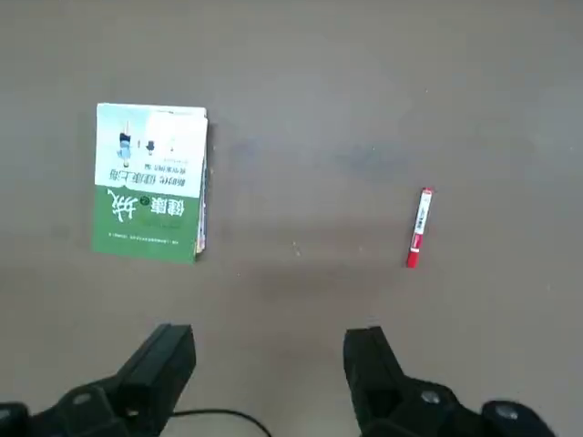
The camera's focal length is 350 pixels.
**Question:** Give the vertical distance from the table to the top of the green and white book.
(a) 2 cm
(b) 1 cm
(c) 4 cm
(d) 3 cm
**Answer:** c

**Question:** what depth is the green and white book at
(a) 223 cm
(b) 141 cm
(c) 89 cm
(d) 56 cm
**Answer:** d

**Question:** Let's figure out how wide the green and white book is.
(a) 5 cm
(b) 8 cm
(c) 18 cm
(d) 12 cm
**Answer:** c

